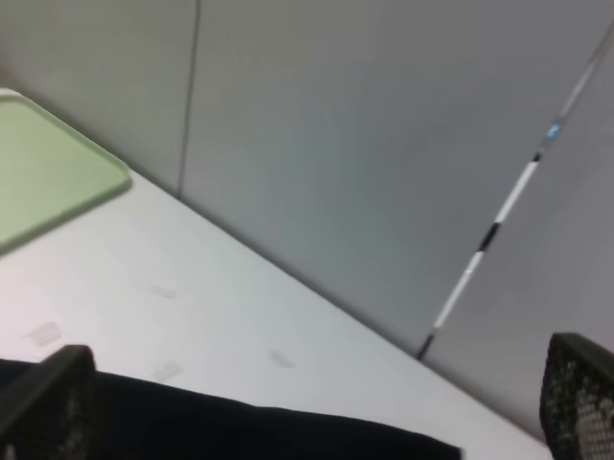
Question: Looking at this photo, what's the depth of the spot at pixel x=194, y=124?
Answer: 0.724 m

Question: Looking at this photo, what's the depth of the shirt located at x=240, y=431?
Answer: 0.535 m

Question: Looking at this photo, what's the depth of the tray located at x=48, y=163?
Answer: 0.786 m

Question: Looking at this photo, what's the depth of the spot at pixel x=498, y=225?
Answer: 0.575 m

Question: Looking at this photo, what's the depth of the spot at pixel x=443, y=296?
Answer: 0.652 m

